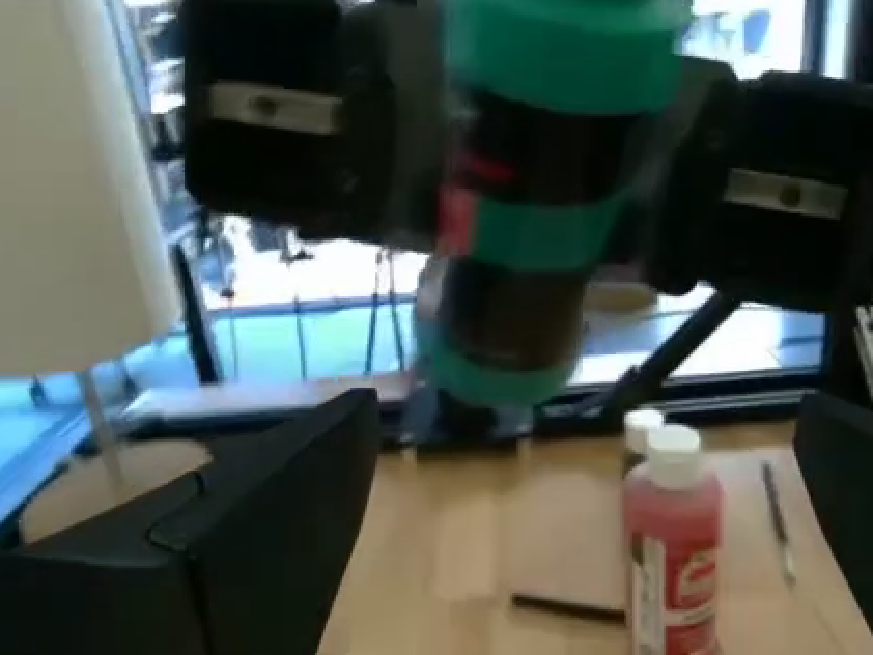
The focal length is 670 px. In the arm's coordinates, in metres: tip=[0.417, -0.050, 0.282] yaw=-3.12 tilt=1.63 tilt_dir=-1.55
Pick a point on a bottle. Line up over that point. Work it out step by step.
Bottle: pixel (548, 193)
Going straight down, the gripper lands at: (584, 419)
Error right in the image ≈ -0.004 m
Error up in the image ≈ -0.008 m (measured parallel to the ground, though from here the point appears above the landing spot)
Image right, in the arm's axes = (cos(yaw), sin(yaw)) = (cos(-3.12), sin(-3.12)) = (-1.000, -0.022)
Image up, in the arm's axes = (-sin(yaw), cos(yaw)) = (0.022, -1.000)
Move = error right * image right + error up * image up = -0.004 * (-1.000, -0.022) + (-0.008) * (0.022, -1.000) = (0.004, 0.008) m
New position = tip + move = (0.417, -0.050) + (0.004, 0.008) = (0.421, -0.042) m
Distance to move = sqrt(0.004^2 + 0.008^2) = 0.009 m
Lined up before the move (within 0.02 m)? 0.009 < 0.02, so yes
